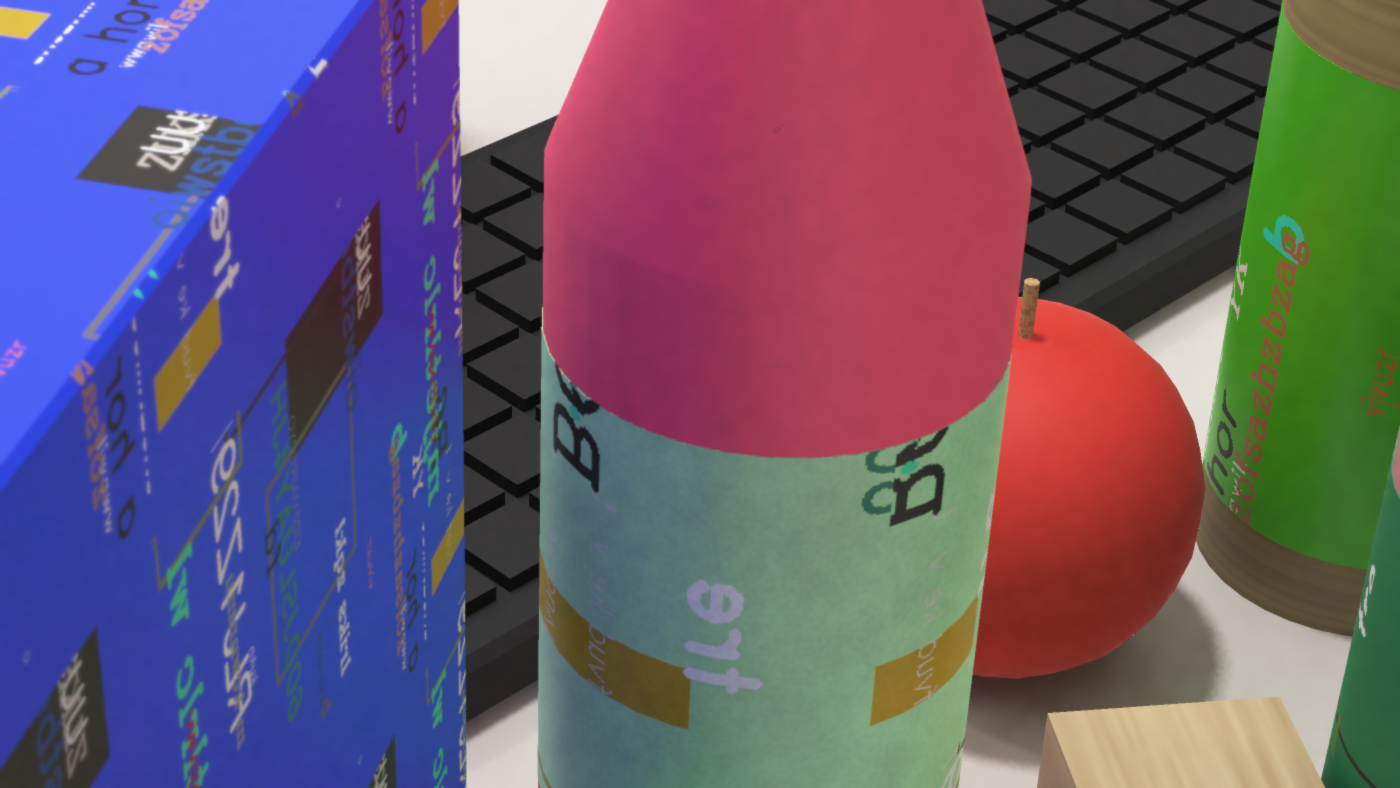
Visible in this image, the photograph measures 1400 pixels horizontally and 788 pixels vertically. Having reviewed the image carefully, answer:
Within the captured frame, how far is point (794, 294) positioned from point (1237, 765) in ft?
0.426

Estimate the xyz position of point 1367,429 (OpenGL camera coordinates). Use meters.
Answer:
(0.112, -0.006, -0.465)

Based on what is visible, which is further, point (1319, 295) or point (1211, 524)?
point (1211, 524)

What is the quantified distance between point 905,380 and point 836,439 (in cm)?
1.1

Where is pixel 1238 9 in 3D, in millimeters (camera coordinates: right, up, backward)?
(128, 92, -659)

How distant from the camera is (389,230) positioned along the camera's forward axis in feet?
0.919

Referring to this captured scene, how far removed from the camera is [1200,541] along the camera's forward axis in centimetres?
50.7

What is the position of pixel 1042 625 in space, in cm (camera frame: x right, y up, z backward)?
(5.5, -3.7, -44.5)

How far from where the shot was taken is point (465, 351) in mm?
523

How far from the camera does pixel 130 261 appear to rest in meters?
0.221

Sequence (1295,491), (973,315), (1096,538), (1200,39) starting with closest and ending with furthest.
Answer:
(973,315), (1096,538), (1295,491), (1200,39)

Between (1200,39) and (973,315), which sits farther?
(1200,39)

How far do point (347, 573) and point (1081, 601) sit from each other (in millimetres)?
187

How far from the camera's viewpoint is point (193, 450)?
0.766 feet

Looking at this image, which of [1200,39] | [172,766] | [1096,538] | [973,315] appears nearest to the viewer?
[172,766]

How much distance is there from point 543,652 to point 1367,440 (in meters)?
0.165

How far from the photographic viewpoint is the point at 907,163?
0.315 m

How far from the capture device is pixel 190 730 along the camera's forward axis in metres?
0.244

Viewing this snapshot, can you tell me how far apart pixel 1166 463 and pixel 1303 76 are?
0.066 metres

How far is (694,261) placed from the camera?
31.6 cm

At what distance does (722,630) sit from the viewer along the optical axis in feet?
1.126

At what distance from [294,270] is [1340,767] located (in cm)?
21.0

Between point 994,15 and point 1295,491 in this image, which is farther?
point 994,15
